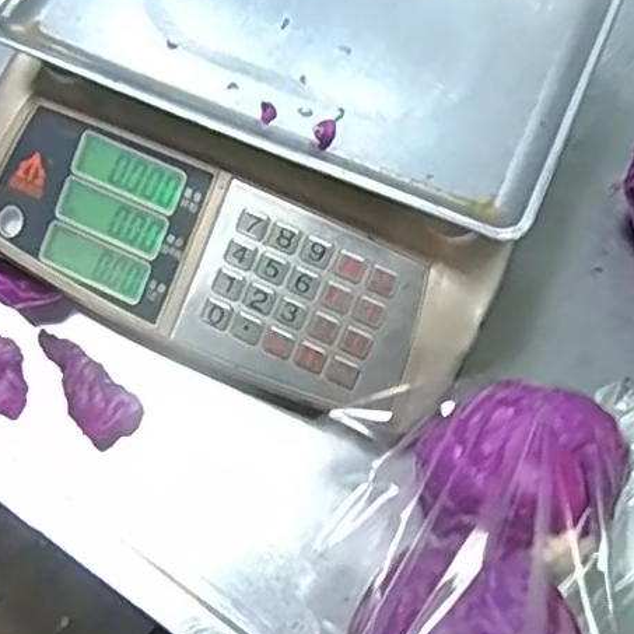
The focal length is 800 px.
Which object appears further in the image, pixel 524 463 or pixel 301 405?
pixel 301 405

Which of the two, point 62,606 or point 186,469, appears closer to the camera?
point 186,469

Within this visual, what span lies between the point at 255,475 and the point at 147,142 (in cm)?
24.9

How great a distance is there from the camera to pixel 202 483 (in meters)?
0.501

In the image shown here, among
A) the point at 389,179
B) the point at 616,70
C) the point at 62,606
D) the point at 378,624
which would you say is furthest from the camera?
the point at 62,606

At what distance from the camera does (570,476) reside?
393 mm

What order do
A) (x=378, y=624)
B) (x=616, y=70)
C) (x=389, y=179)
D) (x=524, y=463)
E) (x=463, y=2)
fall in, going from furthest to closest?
(x=616, y=70) → (x=463, y=2) → (x=389, y=179) → (x=524, y=463) → (x=378, y=624)

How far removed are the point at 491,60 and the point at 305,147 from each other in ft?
0.413

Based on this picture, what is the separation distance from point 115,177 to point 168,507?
0.207 meters

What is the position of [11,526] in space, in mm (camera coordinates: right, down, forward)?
(-474, 325, 1223)

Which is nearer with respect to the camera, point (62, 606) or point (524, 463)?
point (524, 463)

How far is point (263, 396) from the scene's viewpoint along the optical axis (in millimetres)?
485

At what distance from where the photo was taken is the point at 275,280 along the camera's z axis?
471 millimetres

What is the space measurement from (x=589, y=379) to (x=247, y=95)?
281 millimetres

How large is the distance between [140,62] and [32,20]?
7.5 centimetres

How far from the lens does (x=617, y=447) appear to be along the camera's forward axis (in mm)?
419

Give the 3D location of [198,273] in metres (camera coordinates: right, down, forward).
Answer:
(-0.072, -0.026, 0.479)

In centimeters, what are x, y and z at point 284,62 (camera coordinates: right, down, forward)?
(-2.0, -15.3, 47.4)

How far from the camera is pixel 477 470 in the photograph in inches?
15.70

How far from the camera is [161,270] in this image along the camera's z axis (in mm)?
489

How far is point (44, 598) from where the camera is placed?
3.937 feet

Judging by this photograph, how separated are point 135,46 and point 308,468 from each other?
1.017ft

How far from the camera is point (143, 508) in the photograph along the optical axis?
1.598 ft
